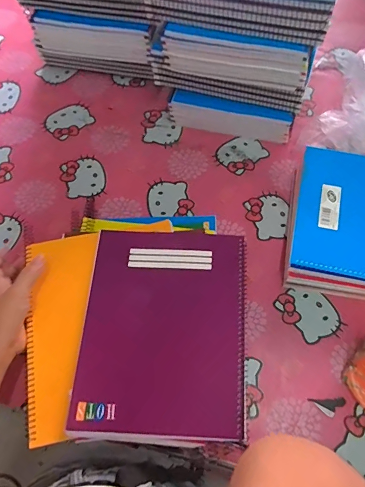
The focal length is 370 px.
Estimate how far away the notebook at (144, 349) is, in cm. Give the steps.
Edges: (154, 233), (154, 439)
True size ≈ 25.6 cm
Apparent size = 439 - 233 = 206 px
Depth = focal length * true size / apparent size = 370 * 25.6 / 206 = 46.0 cm
